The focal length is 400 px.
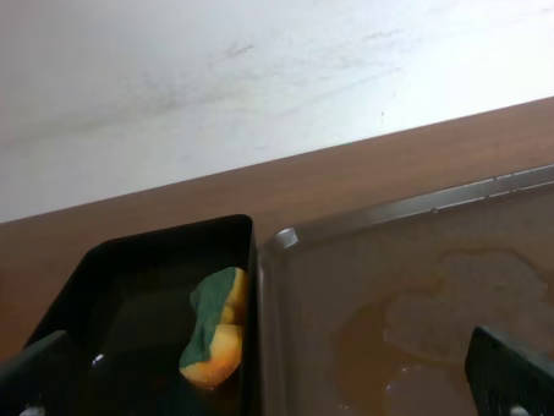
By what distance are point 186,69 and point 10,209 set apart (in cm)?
37.9

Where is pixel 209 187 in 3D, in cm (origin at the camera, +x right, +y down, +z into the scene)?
(-10.0, -3.0, 58.9)

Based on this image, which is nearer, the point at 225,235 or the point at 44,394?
the point at 44,394

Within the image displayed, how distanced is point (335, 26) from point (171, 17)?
0.215 metres

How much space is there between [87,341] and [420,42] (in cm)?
54.2

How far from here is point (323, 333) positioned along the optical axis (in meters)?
0.311

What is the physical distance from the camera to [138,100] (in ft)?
1.856

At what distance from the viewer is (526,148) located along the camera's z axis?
0.479 m

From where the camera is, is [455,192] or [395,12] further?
[395,12]

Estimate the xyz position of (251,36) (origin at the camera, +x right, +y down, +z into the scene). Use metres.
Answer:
(-0.035, -0.229, 0.530)

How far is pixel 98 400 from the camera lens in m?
0.303

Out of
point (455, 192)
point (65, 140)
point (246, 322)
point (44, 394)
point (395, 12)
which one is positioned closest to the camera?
point (44, 394)

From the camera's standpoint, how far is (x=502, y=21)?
53.5 centimetres

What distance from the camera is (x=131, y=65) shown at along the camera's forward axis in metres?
0.541

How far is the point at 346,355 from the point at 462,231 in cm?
17.3

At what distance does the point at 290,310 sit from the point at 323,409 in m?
0.096

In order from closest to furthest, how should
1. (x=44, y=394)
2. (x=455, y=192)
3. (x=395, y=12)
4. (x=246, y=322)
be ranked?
(x=44, y=394) < (x=246, y=322) < (x=455, y=192) < (x=395, y=12)

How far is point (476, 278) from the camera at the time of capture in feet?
1.055

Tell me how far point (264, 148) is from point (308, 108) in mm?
90

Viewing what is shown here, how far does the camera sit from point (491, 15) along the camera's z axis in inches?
20.90

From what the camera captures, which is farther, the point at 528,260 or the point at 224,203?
the point at 224,203

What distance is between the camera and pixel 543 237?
343mm

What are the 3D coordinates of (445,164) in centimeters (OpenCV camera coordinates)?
(20.8, -5.4, 49.1)
